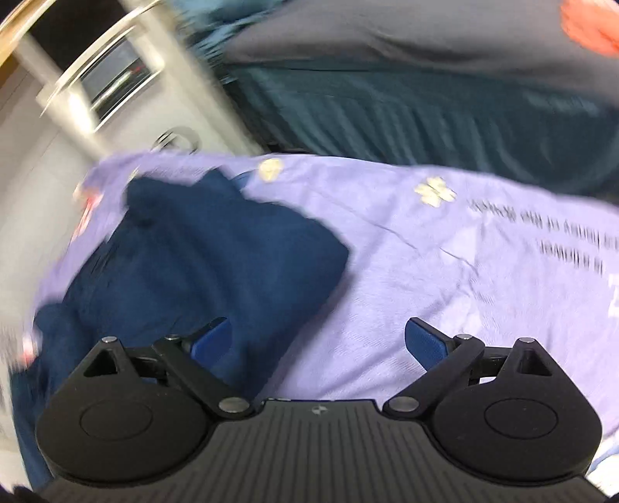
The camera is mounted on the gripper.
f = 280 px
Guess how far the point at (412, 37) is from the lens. ~43.9 centimeters
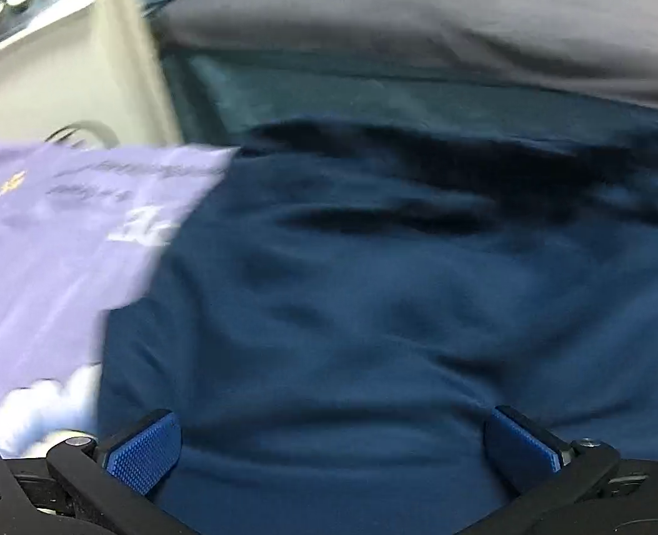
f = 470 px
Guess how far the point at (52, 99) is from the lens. ~54.7 centimeters
